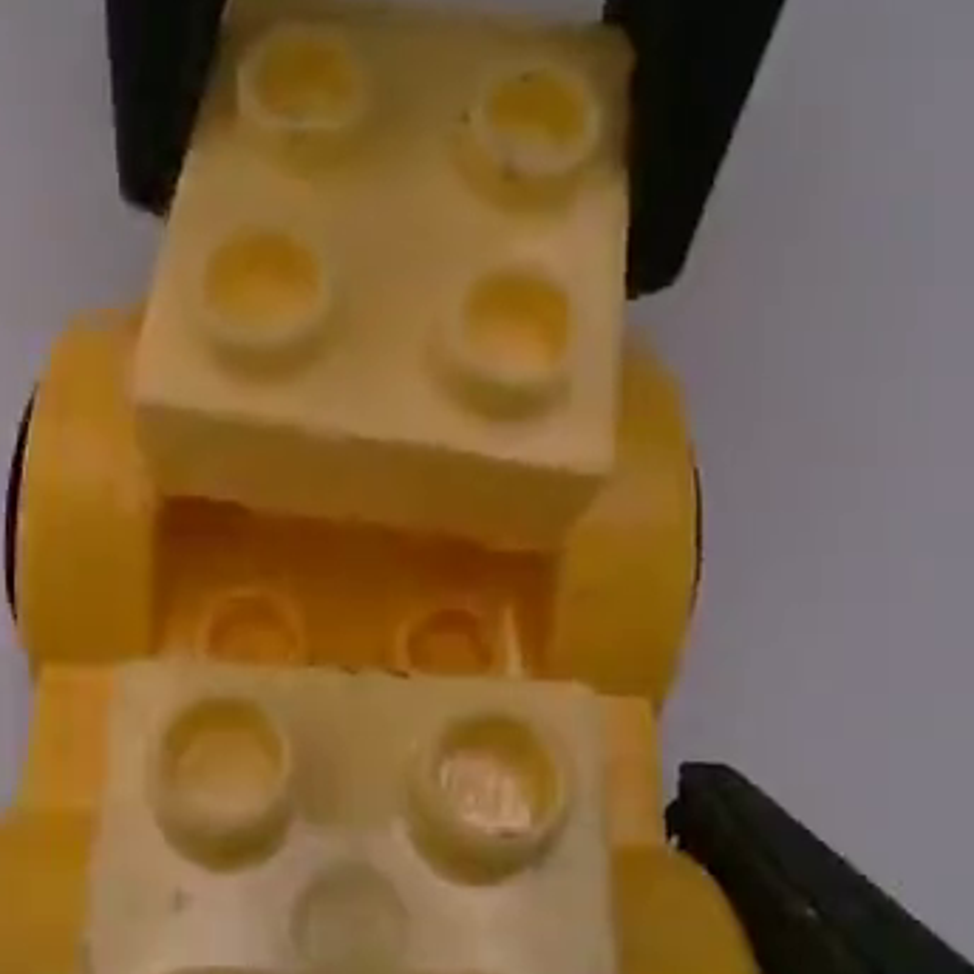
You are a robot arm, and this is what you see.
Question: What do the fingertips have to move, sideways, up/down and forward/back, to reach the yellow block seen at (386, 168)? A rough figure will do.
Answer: In gripper coordinates, the offset from the fingertips to the yellow block seen at (386, 168) is 0 centimetres right, 5 centimetres up and 1 centimetre forward.

